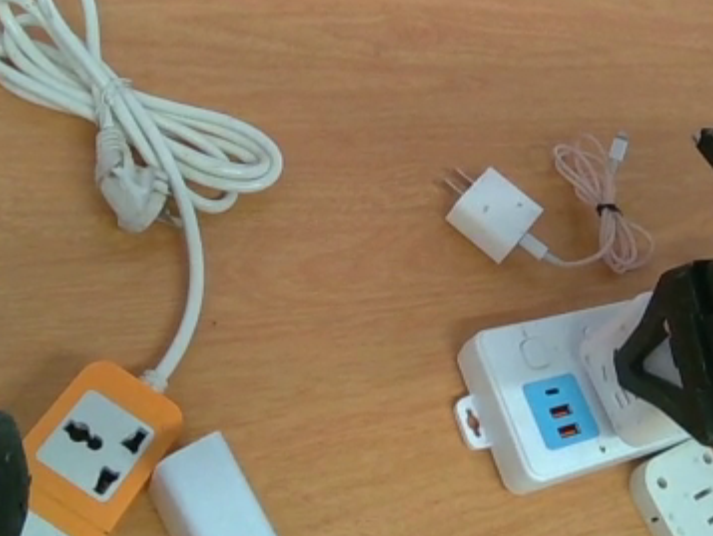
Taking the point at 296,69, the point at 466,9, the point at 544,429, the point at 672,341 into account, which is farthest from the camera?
the point at 466,9

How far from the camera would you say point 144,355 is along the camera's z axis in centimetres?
37.9

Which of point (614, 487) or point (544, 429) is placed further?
point (614, 487)

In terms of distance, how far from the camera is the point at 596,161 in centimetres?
51.4

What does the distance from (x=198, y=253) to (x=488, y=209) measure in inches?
6.58

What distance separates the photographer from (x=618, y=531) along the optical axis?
1.338 ft

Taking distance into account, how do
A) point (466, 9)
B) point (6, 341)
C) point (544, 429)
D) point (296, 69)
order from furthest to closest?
point (466, 9), point (296, 69), point (544, 429), point (6, 341)

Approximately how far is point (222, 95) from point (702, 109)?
38.1 centimetres

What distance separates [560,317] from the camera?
0.42 meters

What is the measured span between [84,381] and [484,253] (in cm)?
23.8

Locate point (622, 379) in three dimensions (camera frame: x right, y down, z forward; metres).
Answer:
(0.122, 0.050, 0.360)

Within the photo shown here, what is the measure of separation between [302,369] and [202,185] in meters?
0.12

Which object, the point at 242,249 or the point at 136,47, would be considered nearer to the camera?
the point at 242,249

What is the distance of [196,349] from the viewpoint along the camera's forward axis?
0.39m

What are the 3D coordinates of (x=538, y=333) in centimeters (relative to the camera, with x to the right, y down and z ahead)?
(9.6, 3.4, 41.5)

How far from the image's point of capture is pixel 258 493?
0.36 m

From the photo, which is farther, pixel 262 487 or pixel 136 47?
pixel 136 47

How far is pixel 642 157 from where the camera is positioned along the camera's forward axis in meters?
0.55

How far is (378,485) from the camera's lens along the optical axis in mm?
383

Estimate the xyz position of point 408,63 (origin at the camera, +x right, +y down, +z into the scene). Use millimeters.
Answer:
(36, -142, 529)

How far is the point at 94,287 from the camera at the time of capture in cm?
38.7

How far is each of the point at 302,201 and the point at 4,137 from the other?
162 millimetres

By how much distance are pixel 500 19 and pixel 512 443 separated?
341 millimetres
